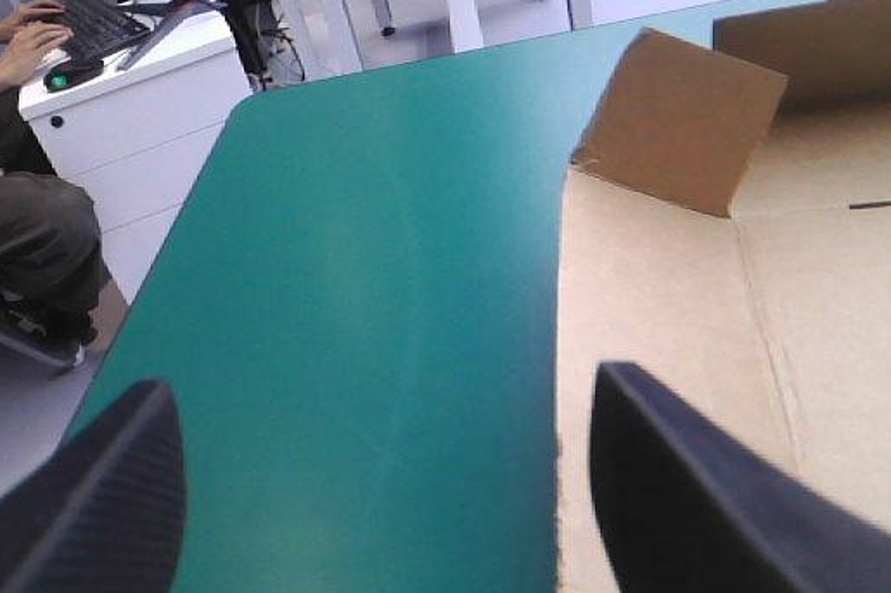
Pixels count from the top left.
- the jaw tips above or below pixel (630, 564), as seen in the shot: above
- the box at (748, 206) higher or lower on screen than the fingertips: higher
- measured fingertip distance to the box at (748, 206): 42.5 centimeters
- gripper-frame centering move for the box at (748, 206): right 21.3 centimeters; down 10.0 centimeters
